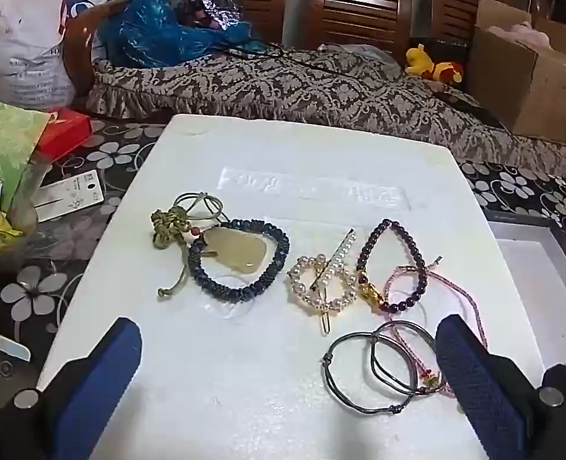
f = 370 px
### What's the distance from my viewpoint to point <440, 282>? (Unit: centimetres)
22.0 centimeters.

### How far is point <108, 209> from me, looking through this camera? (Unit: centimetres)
37.1 centimeters.

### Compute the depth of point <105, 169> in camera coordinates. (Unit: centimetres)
42.4 centimeters.

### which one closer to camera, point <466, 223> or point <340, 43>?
Point <466, 223>.

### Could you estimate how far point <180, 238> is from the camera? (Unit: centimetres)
21.9 centimeters.

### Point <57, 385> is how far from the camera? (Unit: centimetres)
7.1 centimeters.

